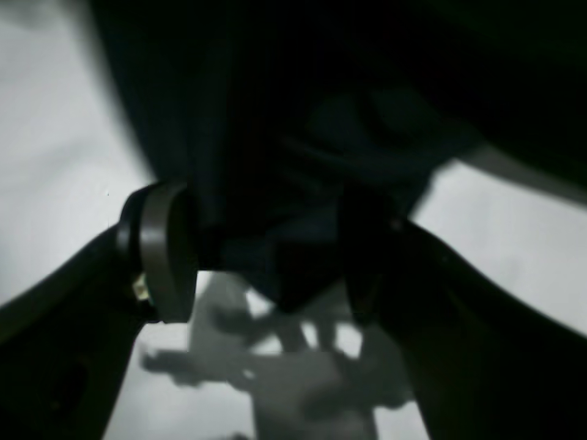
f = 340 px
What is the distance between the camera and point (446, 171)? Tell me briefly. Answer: Depth: 18.1 centimetres.
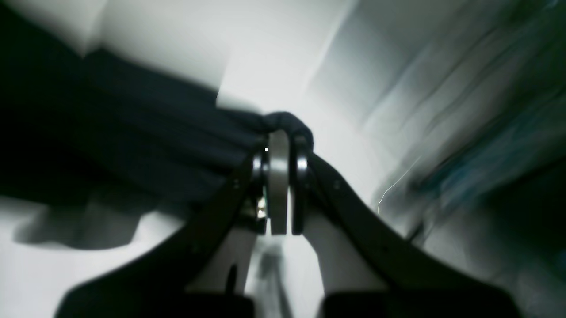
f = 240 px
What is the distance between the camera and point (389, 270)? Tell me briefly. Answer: Depth: 5.0 centimetres.
